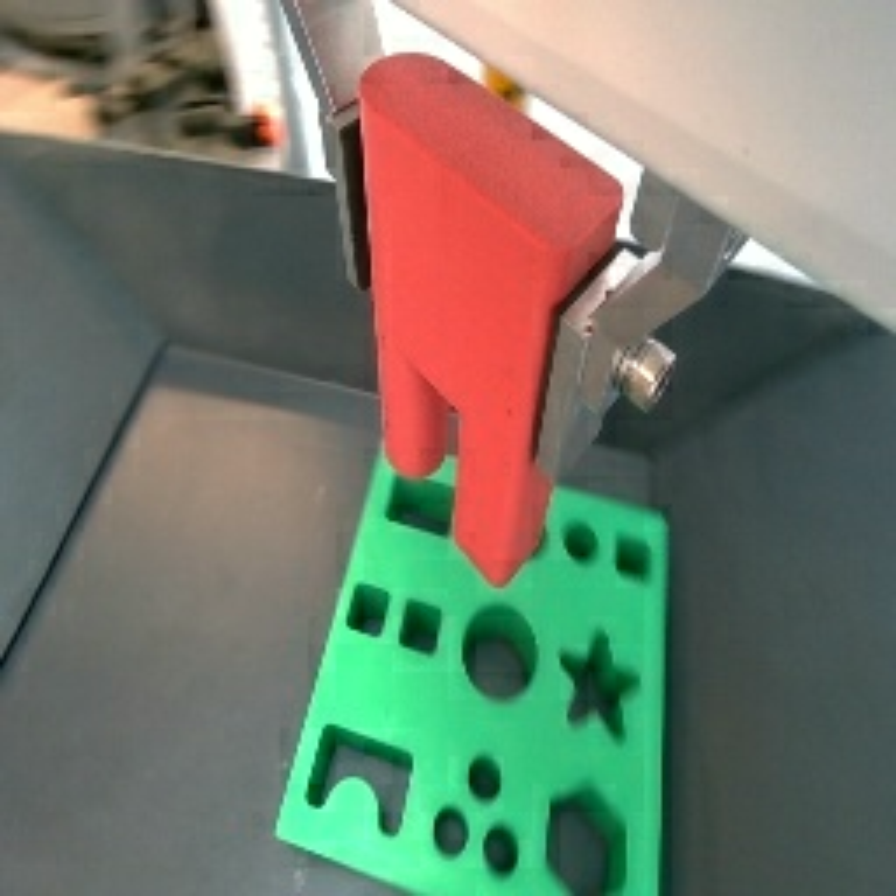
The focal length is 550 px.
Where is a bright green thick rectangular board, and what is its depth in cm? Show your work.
Location: (519, 708)
Endpoints: (326, 654), (658, 728)
Size in pixels = √((658 − 326)² + (728 − 654)²) = 340 px
Real size ≈ 22.5 cm
Distance from the camera = focal length × real size ÷ size in pixels = 550 × 22.5 ÷ 340 = 36.4 cm
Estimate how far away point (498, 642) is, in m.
0.427
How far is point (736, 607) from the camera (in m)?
0.385
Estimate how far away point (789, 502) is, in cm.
38.6
